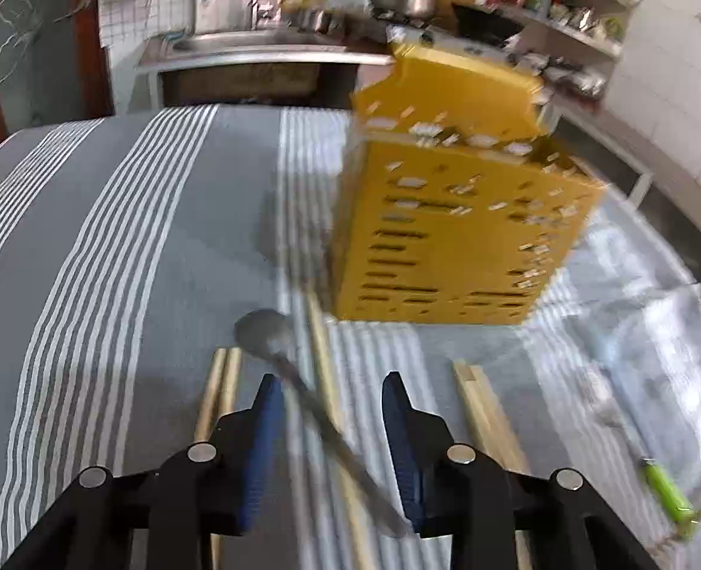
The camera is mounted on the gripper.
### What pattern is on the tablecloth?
White stripes on grey

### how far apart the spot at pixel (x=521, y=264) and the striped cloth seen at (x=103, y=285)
280 mm

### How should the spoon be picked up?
Grip it by its long thin handle, taking care not to catch the stick beside it.

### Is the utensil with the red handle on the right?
There is a utensil on the right, but its handle is green, not red.

